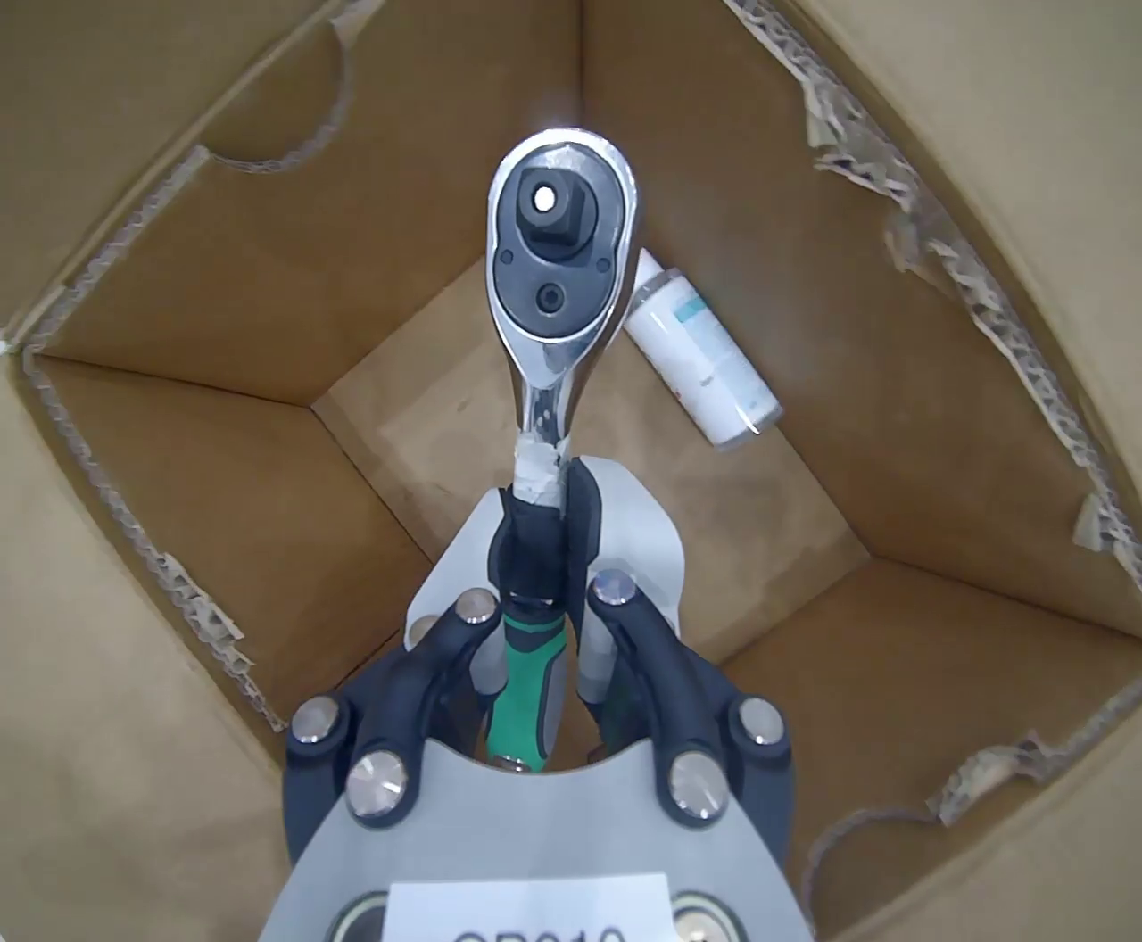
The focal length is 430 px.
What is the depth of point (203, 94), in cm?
10.5
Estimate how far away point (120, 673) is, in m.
0.118
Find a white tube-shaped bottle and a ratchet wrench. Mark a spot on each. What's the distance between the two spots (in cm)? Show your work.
White tube-shaped bottle: at (699, 358), depth ≈ 21.8 cm
Ratchet wrench: at (561, 260), depth ≈ 8.6 cm
Difference in the image plane ≈ 7.3 cm
Depth difference = 21.8 - 8.6 = 13.2 cm
Total distance = sqrt(difference in the image plane^2 + depth difference^2) = sqrt(7.3^2 + 13.2^2) = 15.1 cm
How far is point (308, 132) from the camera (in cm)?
13.0
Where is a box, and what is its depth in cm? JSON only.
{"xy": [222, 268], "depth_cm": 14.6}
